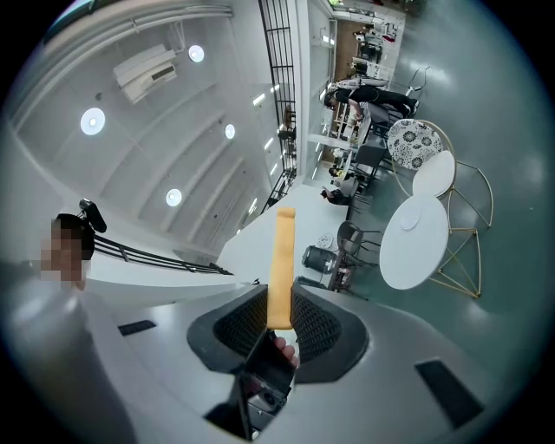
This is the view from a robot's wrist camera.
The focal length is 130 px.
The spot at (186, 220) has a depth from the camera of four hundred eighty-six centimetres.
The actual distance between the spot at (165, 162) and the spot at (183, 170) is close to eighty centimetres.
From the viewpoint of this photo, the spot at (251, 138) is five hundred ninety-three centimetres away.
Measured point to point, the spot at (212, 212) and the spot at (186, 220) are one hundred thirty-three centimetres apart.
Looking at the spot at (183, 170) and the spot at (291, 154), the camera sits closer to the spot at (183, 170).
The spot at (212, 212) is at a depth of five hundred ninety-eight centimetres.
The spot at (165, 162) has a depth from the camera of three hundred thirty-five centimetres.
